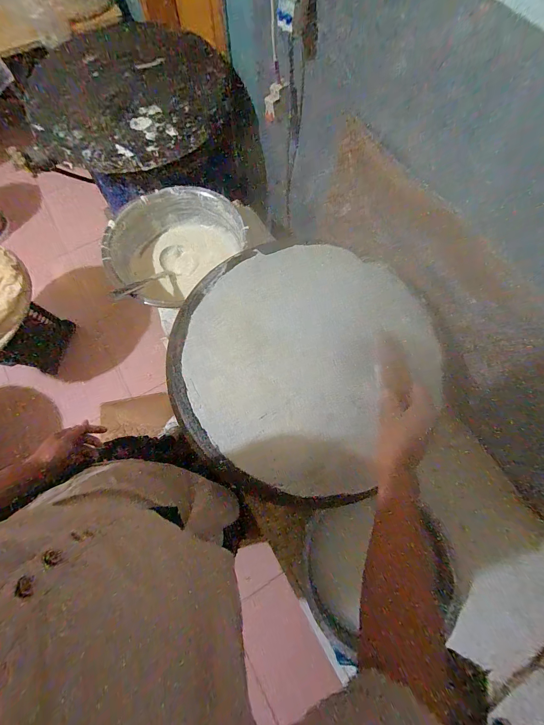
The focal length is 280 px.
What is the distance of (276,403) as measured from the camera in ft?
1.71

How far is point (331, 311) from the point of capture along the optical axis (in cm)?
56.4

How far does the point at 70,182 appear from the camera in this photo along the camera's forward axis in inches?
68.86

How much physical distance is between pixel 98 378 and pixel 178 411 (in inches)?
46.34

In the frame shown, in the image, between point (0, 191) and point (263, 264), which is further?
point (0, 191)

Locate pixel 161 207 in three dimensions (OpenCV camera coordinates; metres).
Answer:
(-0.357, -0.504, 0.913)

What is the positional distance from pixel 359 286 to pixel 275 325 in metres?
0.20

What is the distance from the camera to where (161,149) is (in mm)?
832

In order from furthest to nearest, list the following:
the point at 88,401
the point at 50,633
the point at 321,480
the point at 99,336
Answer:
the point at 99,336, the point at 88,401, the point at 321,480, the point at 50,633

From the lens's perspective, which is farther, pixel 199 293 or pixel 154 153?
pixel 154 153

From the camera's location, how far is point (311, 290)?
1.909 ft

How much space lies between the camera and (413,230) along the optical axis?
0.62 metres

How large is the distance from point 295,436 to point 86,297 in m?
1.62

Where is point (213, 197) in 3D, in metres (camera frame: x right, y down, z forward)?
(-0.187, -0.528, 0.902)

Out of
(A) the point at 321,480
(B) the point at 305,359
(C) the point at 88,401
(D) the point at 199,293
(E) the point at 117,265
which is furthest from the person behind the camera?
(C) the point at 88,401

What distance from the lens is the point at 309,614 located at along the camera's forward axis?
0.63 meters

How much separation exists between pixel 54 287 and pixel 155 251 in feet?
3.57

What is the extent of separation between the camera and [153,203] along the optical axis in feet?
2.96

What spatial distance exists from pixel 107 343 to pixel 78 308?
27.3 centimetres

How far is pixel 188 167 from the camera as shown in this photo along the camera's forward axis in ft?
2.79

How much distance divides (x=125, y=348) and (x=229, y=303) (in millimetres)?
1168

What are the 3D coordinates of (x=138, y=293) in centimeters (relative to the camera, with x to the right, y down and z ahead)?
(-37.7, -19.5, 79.5)

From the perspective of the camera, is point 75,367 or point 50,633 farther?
point 75,367
